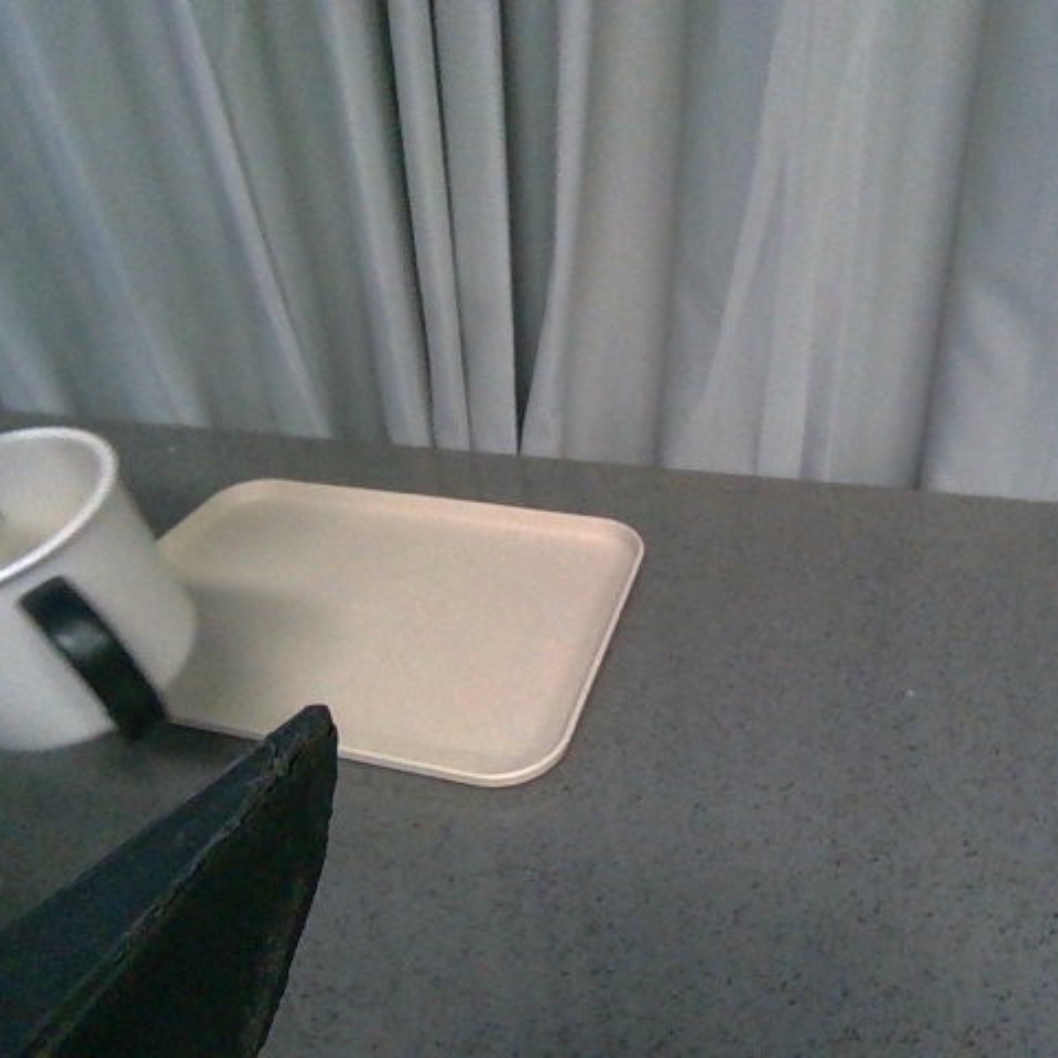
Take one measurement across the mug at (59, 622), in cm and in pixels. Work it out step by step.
Actual size ~ 13.3 cm
Edge pixels: (59, 428), (59, 746)
Size in pixels = 746 - 428 = 318 px
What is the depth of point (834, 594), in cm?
53.4
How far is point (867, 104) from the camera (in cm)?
50.5
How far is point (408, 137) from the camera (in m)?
0.57
